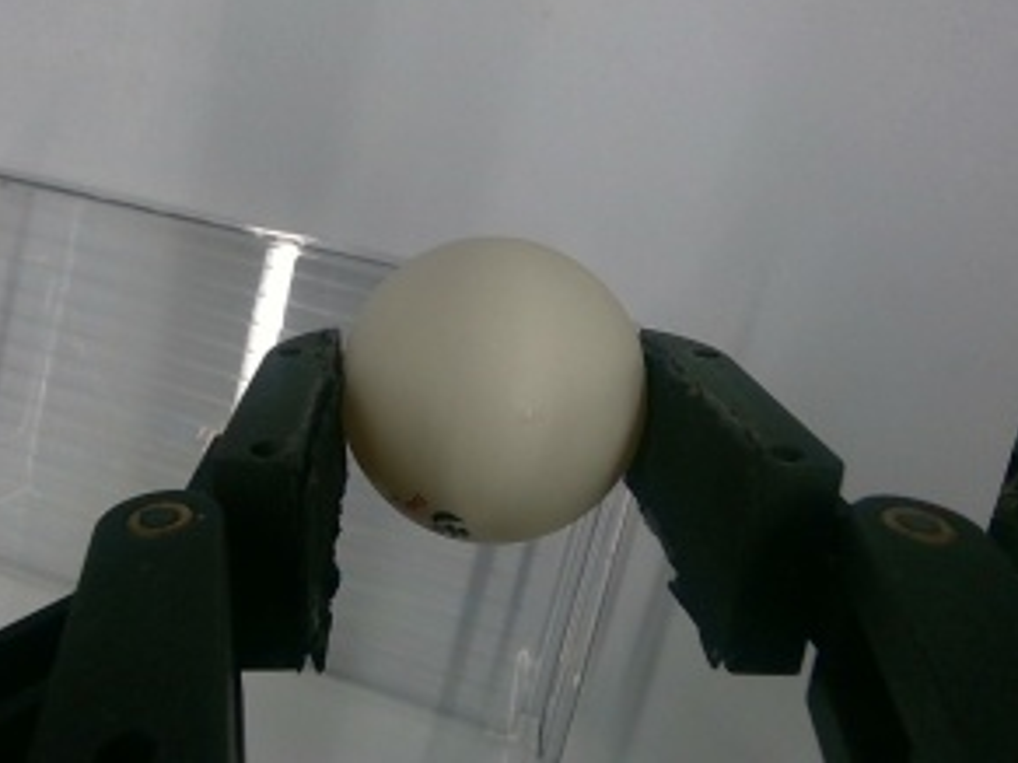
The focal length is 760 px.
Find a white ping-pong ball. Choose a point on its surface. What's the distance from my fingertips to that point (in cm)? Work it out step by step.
Where the fingertips would meet: pixel (488, 393), depth ~ 11.4 cm
White ping-pong ball: pixel (491, 407), depth ~ 7.6 cm
Forward = object depth - fingertip depth = 7.6 - 11.4 = -3.8 cm
Right of the fingertips ~ -0.3 cm
Down from the fingertips ~ -0.1 cm
Straight-line distance = sqrt(forward**2 + right**2 + down**2) = sqrt((-3.8)**2 + (-0.3)**2 + (-0.1)**2) = 3.8 cm
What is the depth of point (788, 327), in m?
0.245
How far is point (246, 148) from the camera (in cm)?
27.3
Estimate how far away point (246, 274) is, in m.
0.276
